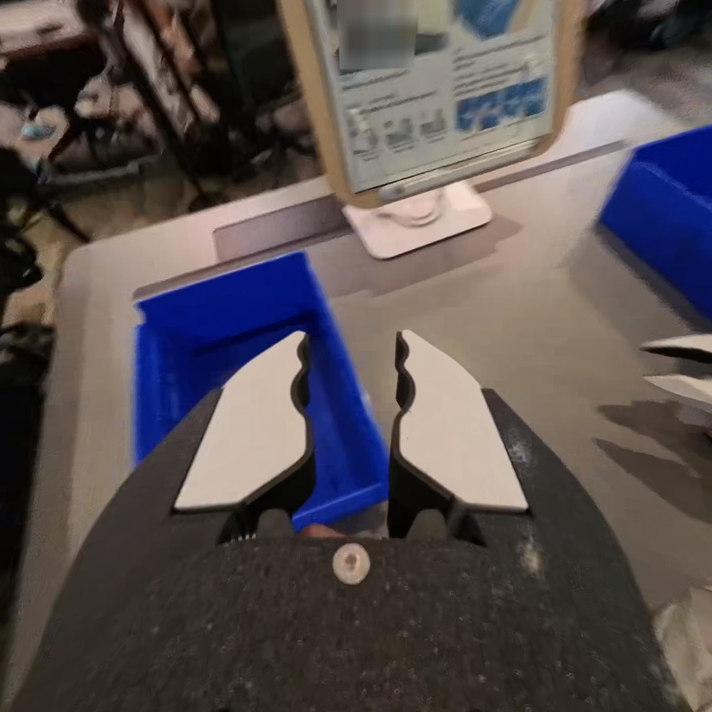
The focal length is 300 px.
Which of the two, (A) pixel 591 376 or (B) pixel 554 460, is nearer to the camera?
(B) pixel 554 460

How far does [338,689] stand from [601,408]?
43.3cm

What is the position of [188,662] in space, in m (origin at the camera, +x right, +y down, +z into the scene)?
(-0.022, 0.040, 0.039)

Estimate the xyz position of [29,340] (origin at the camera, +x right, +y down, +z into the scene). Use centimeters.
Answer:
(-55.3, -2.5, 50.6)

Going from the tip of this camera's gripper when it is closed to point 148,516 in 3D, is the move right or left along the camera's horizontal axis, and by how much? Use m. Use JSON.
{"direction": "left", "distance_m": 0.040}

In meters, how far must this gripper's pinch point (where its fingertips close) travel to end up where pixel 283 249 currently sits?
0.44

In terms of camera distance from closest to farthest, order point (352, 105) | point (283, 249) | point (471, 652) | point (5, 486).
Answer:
point (471, 652), point (352, 105), point (283, 249), point (5, 486)

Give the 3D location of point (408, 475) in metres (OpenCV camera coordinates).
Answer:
(0.012, 0.028, 0.069)

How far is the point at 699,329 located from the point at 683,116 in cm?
251.1

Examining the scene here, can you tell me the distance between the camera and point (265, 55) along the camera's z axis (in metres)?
1.31

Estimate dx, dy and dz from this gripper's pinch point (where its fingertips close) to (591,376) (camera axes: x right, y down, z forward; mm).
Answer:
(295, 35, 230)

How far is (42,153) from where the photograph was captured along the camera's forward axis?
2.18m

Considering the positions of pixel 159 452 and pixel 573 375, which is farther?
pixel 573 375

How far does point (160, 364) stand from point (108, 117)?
2.64 meters

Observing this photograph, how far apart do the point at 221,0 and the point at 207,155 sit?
83.7 cm

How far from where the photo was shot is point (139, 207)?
1.86 m

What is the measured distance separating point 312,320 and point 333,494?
237mm

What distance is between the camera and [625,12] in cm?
220.4

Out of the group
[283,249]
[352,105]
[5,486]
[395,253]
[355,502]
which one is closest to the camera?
[355,502]

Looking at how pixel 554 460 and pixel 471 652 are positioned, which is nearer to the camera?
pixel 471 652

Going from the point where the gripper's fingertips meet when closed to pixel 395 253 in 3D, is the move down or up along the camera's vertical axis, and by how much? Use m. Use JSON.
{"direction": "up", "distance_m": 0.159}

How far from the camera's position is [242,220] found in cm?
56.5

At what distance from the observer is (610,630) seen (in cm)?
4.5

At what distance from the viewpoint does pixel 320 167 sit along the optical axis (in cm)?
185.1

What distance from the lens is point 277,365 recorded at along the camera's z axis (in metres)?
0.10

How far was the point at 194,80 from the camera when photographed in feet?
4.66

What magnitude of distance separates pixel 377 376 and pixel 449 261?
0.23 metres
